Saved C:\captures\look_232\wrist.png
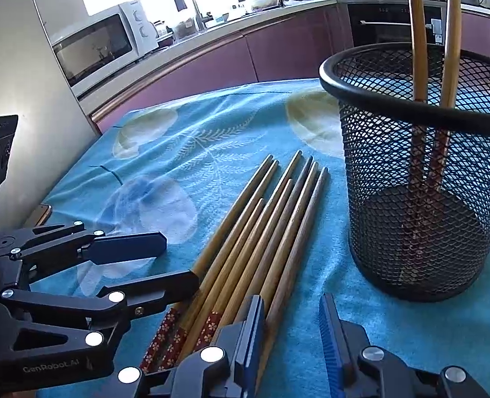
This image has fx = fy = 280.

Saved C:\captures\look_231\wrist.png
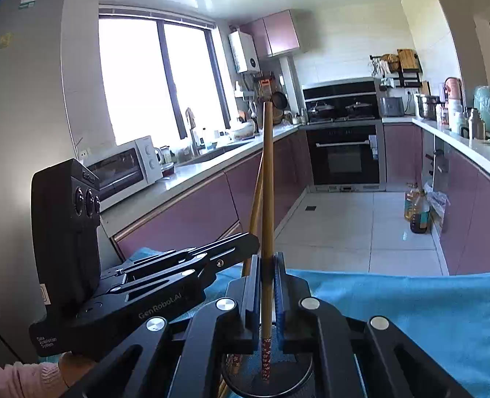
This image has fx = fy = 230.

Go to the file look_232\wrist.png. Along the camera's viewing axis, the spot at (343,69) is 9.7 centimeters out.
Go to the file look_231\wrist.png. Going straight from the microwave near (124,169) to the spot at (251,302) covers 105.2 centimeters.
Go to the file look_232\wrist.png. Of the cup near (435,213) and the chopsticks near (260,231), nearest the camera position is the cup.
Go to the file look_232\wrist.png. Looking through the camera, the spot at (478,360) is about 7.0 centimeters away.
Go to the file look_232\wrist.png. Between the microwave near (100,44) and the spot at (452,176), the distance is 102.6 centimeters.
